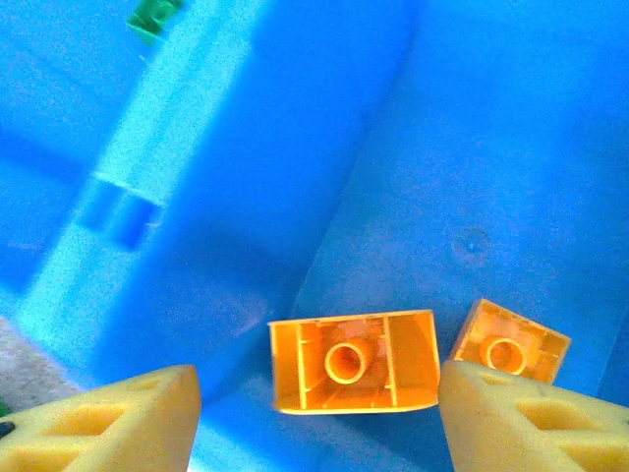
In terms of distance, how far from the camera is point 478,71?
7.11 inches

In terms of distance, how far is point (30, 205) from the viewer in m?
0.206

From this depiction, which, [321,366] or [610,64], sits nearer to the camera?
[321,366]

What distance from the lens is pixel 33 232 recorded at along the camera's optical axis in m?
0.213

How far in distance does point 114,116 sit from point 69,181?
0.153 feet

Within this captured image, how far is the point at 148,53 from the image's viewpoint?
0.769ft

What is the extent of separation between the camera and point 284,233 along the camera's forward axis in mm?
138

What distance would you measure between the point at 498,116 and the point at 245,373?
0.519 feet

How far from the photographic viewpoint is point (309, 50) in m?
0.105

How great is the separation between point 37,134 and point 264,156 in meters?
0.161

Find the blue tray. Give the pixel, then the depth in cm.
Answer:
(472,147), 17.5 cm

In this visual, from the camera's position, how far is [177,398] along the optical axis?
0.266 ft

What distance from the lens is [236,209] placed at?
4.05 inches

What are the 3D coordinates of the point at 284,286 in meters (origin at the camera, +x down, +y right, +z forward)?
(0.021, -0.013, 0.158)

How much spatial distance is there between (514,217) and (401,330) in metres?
0.075

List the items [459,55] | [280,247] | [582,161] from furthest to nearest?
[459,55] → [582,161] → [280,247]

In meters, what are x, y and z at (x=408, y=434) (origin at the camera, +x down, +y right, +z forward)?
(0.081, 0.038, 0.156)

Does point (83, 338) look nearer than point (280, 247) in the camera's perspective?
Yes
